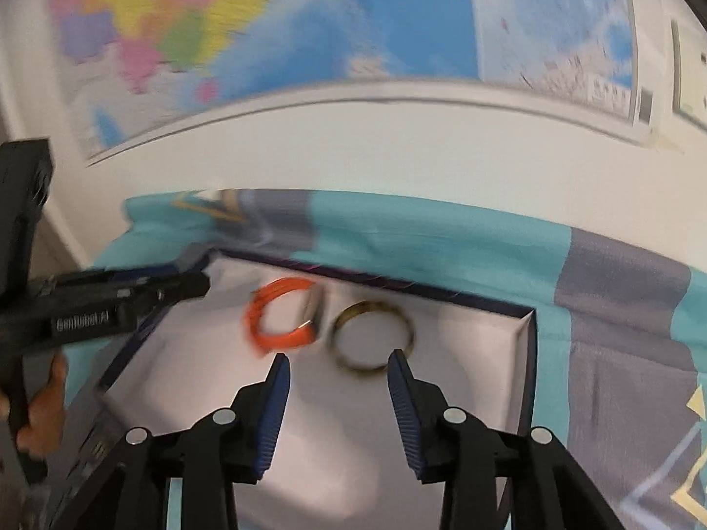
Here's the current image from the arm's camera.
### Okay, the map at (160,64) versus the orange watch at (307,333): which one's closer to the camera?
The orange watch

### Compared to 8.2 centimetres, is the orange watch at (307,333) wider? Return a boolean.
False

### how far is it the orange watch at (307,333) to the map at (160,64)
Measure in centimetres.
36.7 centimetres

